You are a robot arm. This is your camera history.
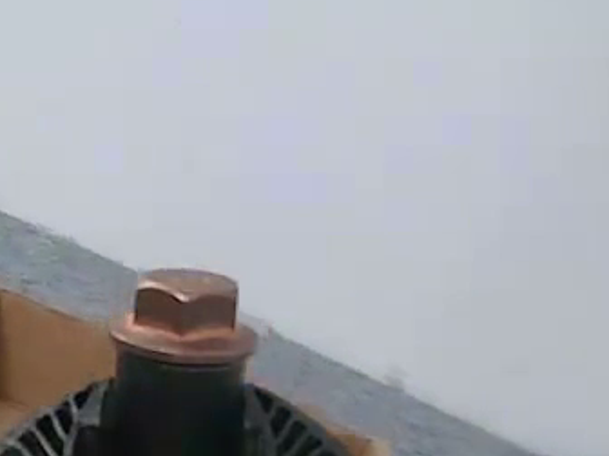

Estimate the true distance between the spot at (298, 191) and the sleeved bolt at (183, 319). 29.3 centimetres
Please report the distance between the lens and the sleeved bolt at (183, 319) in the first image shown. 11.1 centimetres
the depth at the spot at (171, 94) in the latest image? 39.1 centimetres
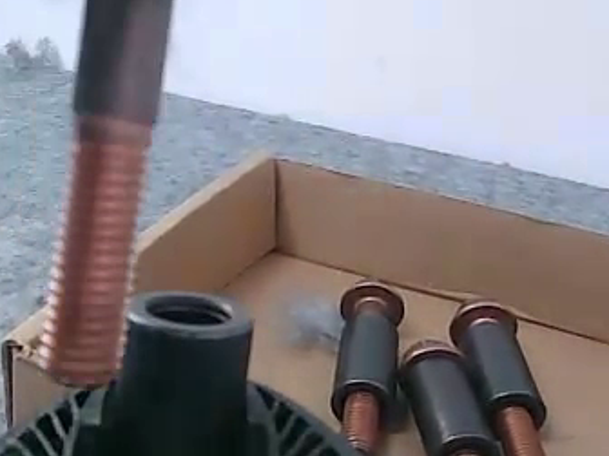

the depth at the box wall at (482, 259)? 29.8 centimetres
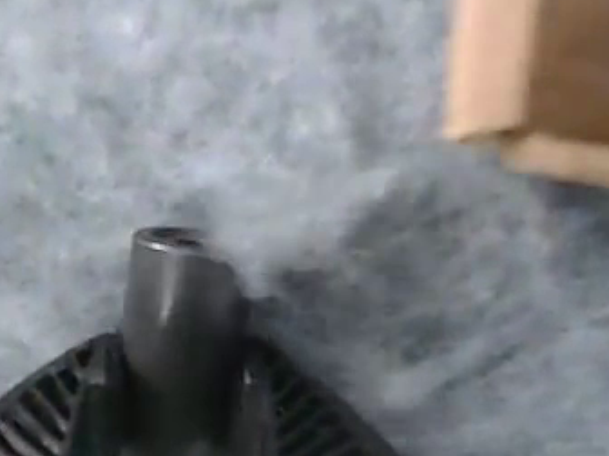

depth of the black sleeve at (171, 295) 11.7 centimetres
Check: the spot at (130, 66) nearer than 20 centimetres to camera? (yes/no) yes
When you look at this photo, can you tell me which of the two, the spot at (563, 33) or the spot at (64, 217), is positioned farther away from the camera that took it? the spot at (64, 217)
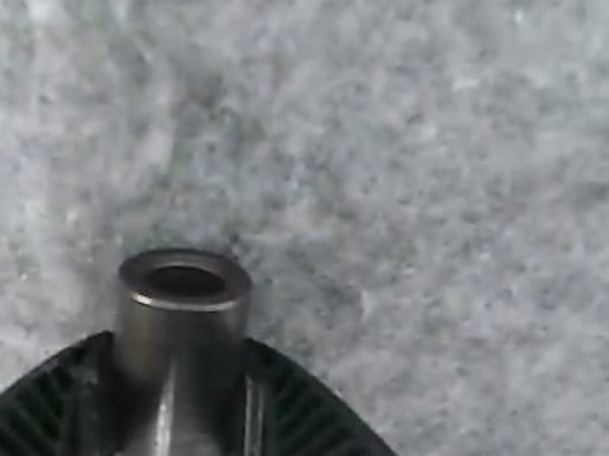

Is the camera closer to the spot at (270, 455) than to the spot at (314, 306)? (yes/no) yes
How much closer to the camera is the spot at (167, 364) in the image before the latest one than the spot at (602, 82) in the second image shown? 29.6 centimetres
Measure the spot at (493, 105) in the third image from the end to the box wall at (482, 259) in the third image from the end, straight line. 16.0 centimetres
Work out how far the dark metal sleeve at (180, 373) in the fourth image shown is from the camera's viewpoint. 10.8 centimetres
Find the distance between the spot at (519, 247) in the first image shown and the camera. 39.8 centimetres
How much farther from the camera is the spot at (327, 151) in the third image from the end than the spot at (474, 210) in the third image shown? 30.9 centimetres
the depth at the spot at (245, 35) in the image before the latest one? 13.8 centimetres
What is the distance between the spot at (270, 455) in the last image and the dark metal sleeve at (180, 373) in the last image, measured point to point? 1.6 centimetres
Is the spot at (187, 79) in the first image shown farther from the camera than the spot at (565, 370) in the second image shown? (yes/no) yes
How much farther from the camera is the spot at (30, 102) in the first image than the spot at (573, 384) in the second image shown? 12.5 centimetres
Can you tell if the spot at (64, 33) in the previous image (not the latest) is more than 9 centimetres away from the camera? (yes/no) yes
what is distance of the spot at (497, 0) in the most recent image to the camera 11.0 centimetres
